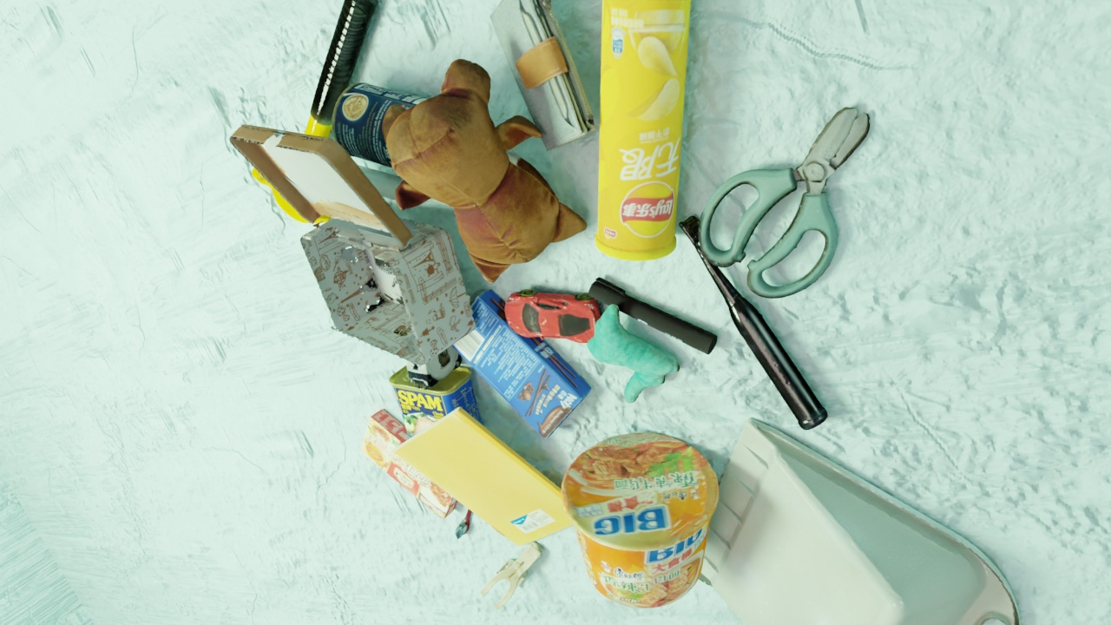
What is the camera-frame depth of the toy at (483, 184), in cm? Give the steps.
Opposite edges: (451, 62), (557, 242)
Actual span parallel to the image plane ≈ 19.0 cm
Span in pixels = √((557 − 451)² + (242 − 62)²) = 209 px
Focal length ≈ 800 px
Distance = focal length × actual span / span in pixels = 800 × 19.0 / 209 = 72.7 cm
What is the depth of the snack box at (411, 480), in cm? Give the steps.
Opposite edges: (367, 423), (455, 507)
Actual span parallel to the image plane ≈ 16.0 cm
Span in pixels = √((455 − 367)² + (507 − 423)²) = 122 px
Distance = focal length × actual span / span in pixels = 800 × 16.0 / 122 = 104.9 cm
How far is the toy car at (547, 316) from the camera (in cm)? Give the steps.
Opposite edges: (504, 308), (600, 317)
Actual span parallel to the image plane ≈ 9.8 cm
Span in pixels = √((600 − 504)² + (317 − 308)²) = 96 px
Distance = focal length × actual span / span in pixels = 800 × 9.8 / 96 = 81.7 cm
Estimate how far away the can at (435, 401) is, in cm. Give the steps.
Opposite edges: (399, 404), (473, 389)
Actual span parallel to the image plane ≈ 9.1 cm
Span in pixels = √((473 − 399)² + (404 − 389)²) = 76 px
Distance = focal length × actual span / span in pixels = 800 × 9.1 / 76 = 95.8 cm
